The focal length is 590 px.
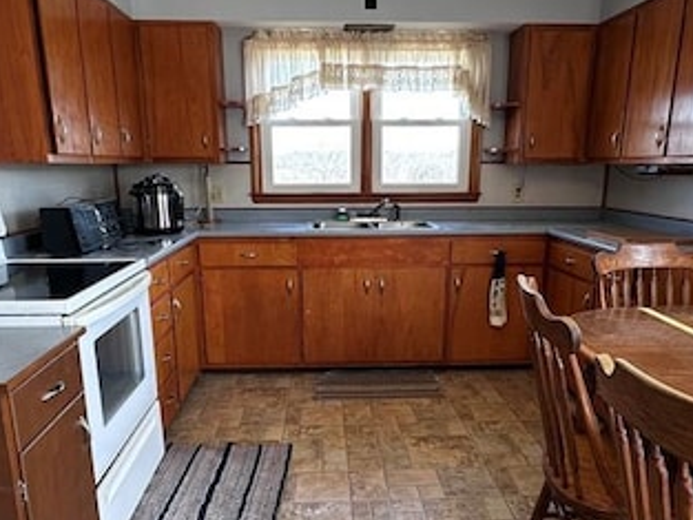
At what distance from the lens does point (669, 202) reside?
11.2 ft

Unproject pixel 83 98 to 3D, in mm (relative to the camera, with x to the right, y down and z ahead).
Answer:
(-1197, -720, 2739)

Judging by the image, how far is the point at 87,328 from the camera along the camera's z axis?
5.70 ft

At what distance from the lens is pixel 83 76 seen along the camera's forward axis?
274cm

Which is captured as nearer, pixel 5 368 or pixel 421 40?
pixel 5 368

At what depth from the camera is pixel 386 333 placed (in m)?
3.61

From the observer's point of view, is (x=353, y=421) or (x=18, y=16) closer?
(x=18, y=16)

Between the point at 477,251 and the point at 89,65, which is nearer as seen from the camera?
the point at 89,65

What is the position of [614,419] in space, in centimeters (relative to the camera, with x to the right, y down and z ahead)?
(48, 29, 102)

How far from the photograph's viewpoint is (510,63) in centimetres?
397

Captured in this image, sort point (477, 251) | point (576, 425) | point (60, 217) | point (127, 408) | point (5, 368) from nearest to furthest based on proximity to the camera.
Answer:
point (5, 368) < point (576, 425) < point (127, 408) < point (60, 217) < point (477, 251)

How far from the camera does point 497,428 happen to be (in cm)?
285

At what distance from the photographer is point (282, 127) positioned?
4.00 m

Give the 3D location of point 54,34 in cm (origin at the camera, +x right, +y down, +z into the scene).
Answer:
(-119, -90, 247)

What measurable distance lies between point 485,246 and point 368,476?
1.70m

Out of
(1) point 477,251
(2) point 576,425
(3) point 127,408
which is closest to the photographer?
(2) point 576,425

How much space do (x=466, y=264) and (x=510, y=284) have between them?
1.00ft

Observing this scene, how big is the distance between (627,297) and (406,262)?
146 cm

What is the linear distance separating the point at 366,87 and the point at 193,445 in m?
2.45

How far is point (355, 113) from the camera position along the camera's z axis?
401 centimetres

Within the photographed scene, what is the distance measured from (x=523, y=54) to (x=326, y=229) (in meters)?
1.65

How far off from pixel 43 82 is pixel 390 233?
1916 millimetres

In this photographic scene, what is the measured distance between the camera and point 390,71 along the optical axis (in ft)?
12.7
